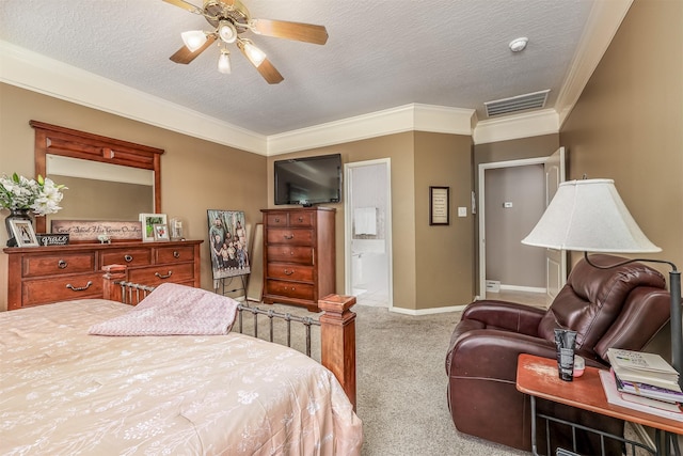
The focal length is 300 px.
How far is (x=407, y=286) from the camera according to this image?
391cm

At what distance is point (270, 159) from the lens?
5.04m

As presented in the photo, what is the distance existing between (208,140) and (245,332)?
2.64 m

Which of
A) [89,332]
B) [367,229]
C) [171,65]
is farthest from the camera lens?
[367,229]

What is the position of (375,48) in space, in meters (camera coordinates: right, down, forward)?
(0.29, -1.55, 2.56)

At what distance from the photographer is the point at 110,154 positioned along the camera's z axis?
311cm

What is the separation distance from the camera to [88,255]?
257cm

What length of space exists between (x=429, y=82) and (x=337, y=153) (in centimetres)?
164

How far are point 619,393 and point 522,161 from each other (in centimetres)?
381

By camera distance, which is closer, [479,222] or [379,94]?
[379,94]

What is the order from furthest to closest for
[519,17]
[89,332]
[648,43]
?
[519,17]
[648,43]
[89,332]

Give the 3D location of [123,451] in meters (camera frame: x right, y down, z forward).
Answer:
(-0.46, 0.47, 0.62)

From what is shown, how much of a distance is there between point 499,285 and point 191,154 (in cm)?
528

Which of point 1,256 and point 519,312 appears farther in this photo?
point 1,256

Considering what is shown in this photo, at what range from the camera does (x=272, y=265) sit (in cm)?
430

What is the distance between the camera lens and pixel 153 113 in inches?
136

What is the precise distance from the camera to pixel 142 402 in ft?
2.58

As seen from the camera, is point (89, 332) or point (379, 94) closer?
point (89, 332)

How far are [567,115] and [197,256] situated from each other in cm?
471

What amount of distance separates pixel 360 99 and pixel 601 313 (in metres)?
3.11

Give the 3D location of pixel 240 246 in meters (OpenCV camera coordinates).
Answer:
(-1.46, 0.26, 4.29)

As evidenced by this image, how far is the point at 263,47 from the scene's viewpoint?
2549mm

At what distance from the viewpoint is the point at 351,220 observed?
4363mm
